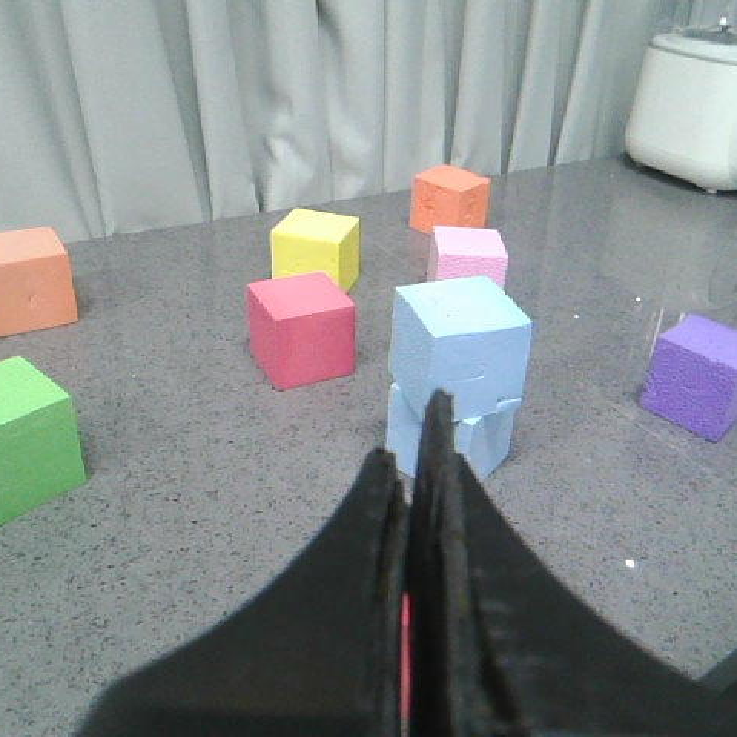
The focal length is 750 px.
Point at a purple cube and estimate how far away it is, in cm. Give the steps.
Pixel: (707, 364)
Edge pixels: (682, 426), (722, 324)
Size in pixels = √((722 − 682)² + (426 − 324)²) = 110 px
Physical size ≈ 8.0 cm
Distance = focal length × physical size ÷ size in pixels = 750 × 8.0 ÷ 110 = 54.5 cm
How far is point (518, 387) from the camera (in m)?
0.434
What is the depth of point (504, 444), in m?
0.483
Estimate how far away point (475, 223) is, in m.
0.817
